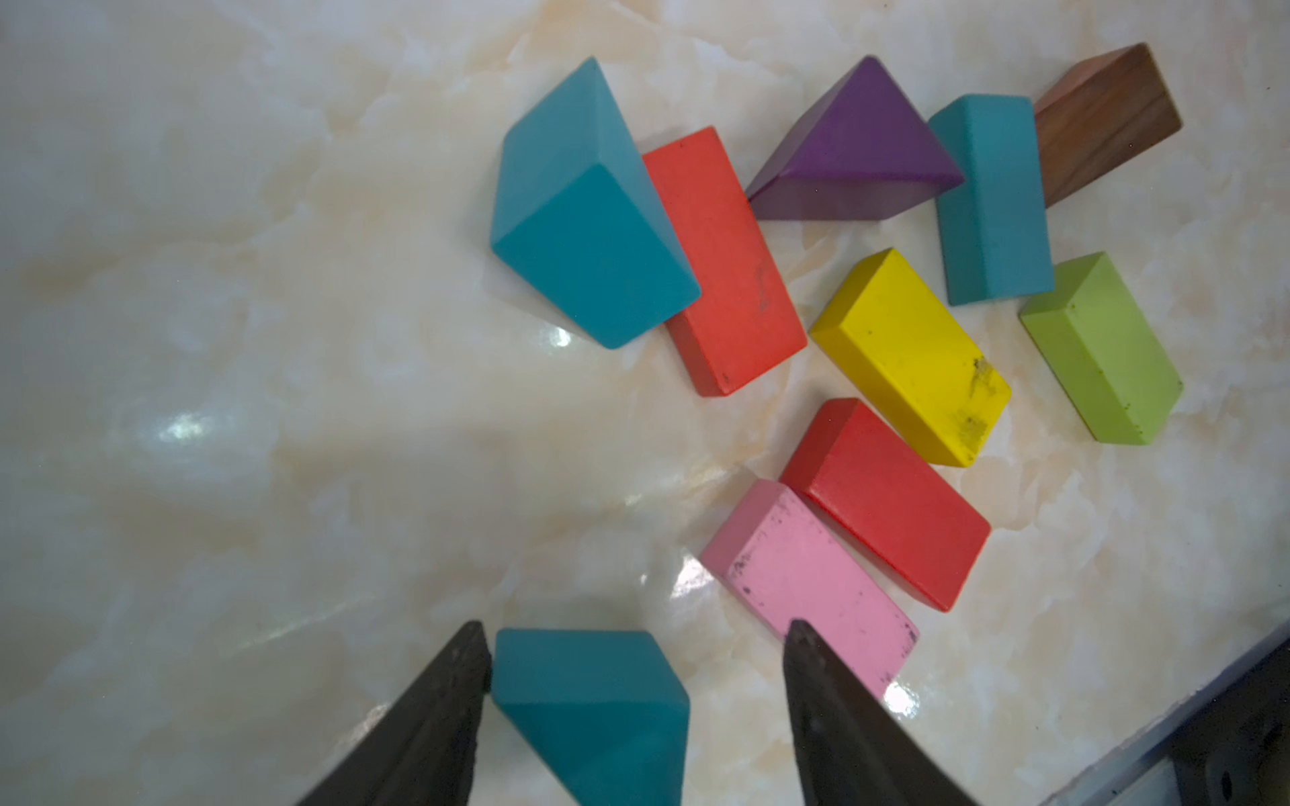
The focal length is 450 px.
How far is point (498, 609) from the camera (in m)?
0.112
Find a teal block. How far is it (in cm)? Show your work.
Position in the image: (584, 233)
Endpoints: (495, 252), (651, 181)
Size in the image = √((651 − 495)² + (252 − 181)²) = 171 px
Actual size ≈ 3.5 cm
Distance from the camera = focal length × actual size / size in the image = 450 × 3.5 / 171 = 9.2 cm
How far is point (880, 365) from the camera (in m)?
0.125
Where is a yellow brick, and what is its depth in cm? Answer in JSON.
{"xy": [889, 334], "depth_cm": 12.6}
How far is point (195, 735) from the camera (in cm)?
9.5
